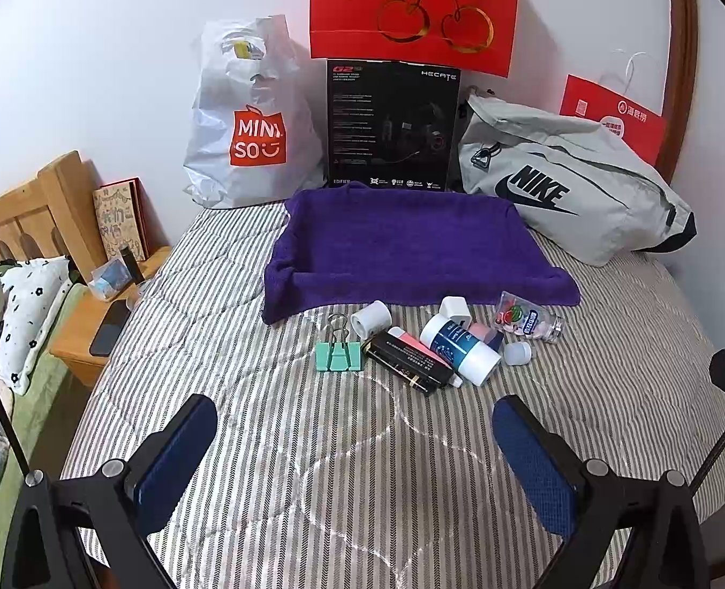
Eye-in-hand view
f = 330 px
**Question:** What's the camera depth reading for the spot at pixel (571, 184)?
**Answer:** Roughly 39.8 centimeters.

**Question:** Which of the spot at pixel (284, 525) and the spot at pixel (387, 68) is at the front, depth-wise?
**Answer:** The spot at pixel (284, 525).

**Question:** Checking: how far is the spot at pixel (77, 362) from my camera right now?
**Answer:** Roughly 48.3 centimeters.

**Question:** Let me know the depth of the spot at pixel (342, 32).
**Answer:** Roughly 37.4 centimeters.

